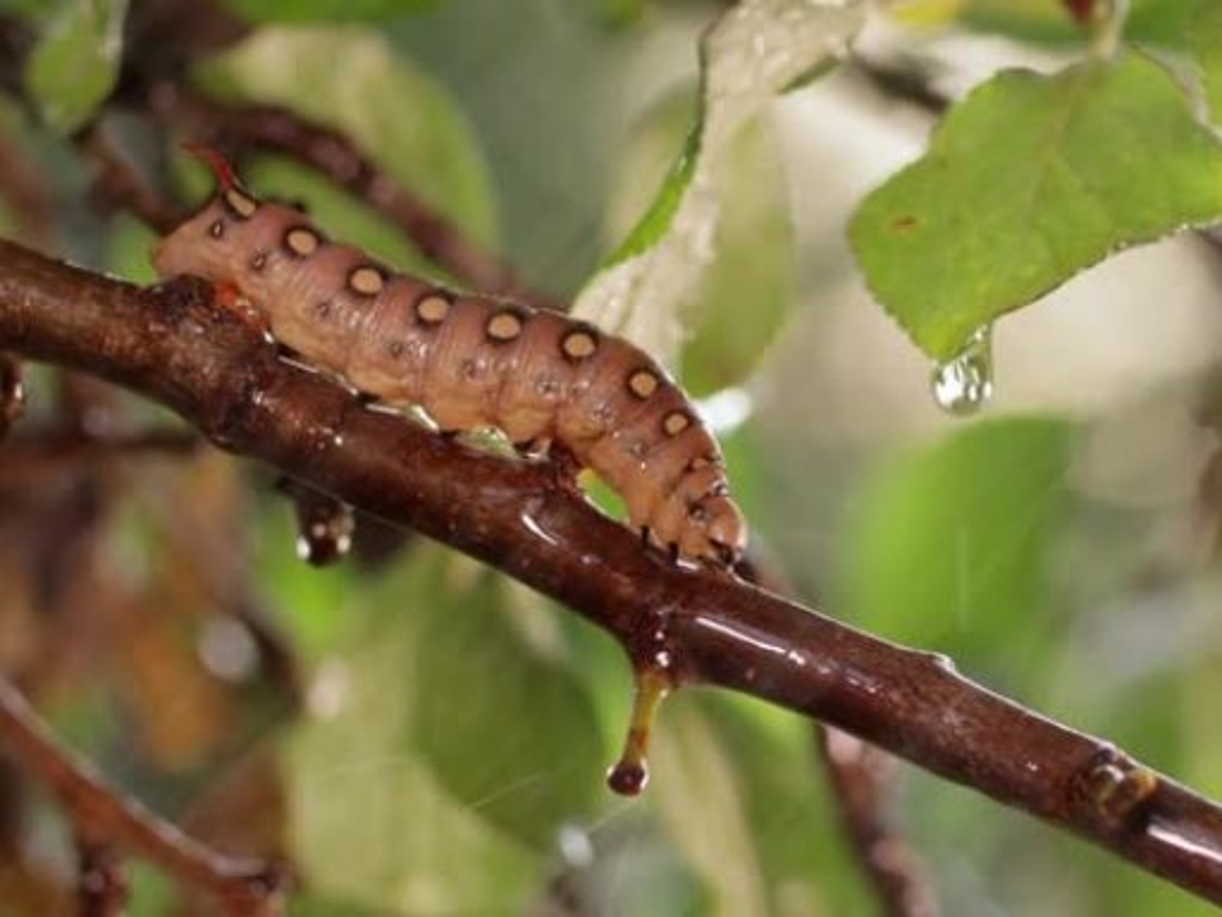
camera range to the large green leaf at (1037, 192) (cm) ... 39.7
